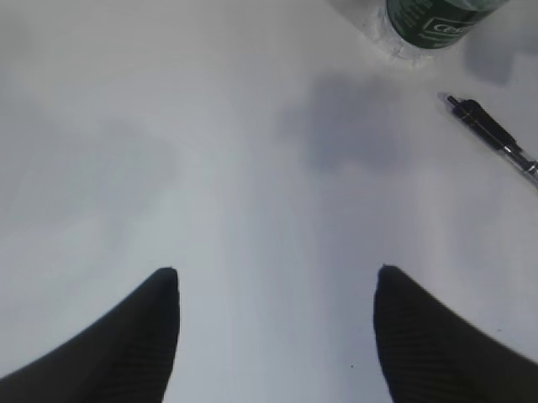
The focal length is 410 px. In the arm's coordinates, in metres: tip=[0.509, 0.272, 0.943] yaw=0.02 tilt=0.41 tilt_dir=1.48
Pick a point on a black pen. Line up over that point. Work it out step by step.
Black pen: pixel (467, 111)
Where the gripper would land: (261, 243)
Error right in the picture ≈ 0.144 m
Error up in the picture ≈ 0.093 m
Picture right, in the arm's axes = (cos(yaw), sin(yaw)) = (cos(0.02), sin(0.02)) = (1.000, 0.020)
Picture up, in the arm's axes = (-sin(yaw), cos(yaw)) = (-0.020, 1.000)
Move = error right × picture right + error up × picture up = 0.144 × (1.000, 0.020) + 0.093 × (-0.020, 1.000) = (0.142, 0.096) m
Target = tip + move = (0.509, 0.272) + (0.142, 0.096) = (0.651, 0.368) m
Length of the move = √(0.142² + 0.096²) = 0.171 m
Lined up already (within 0.02 m)? 0.171 ≥ 0.02, so no
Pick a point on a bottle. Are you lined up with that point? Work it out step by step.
Bottle: pixel (414, 28)
Where the gripper would land: (261, 243)
Error right in the picture ≈ 0.095 m
Error up in the picture ≈ 0.139 m
Picture right, in the arm's axes = (cos(yaw), sin(yaw)) = (cos(0.02), sin(0.02)) = (1.000, 0.020)
Picture up, in the arm's axes = (-sin(yaw), cos(yaw)) = (-0.020, 1.000)
Move = error right × picture right + error up × picture up = 0.095 × (1.000, 0.020) + 0.139 × (-0.020, 1.000) = (0.092, 0.141) m
Target = tip + move = (0.509, 0.272) + (0.092, 0.141) = (0.601, 0.413) m
Length of the move = √(0.092² + 0.141²) = 0.168 m
Lined up (within 0.02 m)? 0.168 ≥ 0.02, so no
